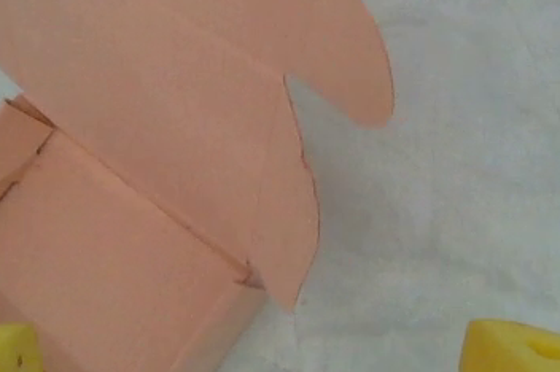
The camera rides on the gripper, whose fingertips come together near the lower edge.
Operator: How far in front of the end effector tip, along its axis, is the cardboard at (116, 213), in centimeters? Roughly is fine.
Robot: 19 cm
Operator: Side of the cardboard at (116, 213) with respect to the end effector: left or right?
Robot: left
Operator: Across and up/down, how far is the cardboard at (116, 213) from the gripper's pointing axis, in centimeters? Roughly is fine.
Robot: 6 cm left; 11 cm down
